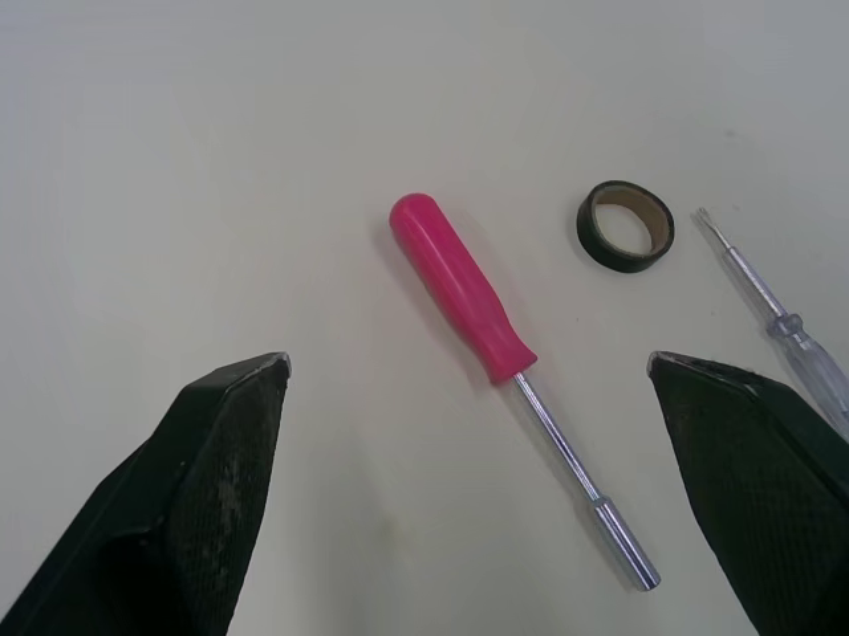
max dimension of the pink screwdriver handle: 3.4 inches
the dark tape roll real width: 1.7 inches
the pink screwdriver handle z distance from camera: 8.0 inches
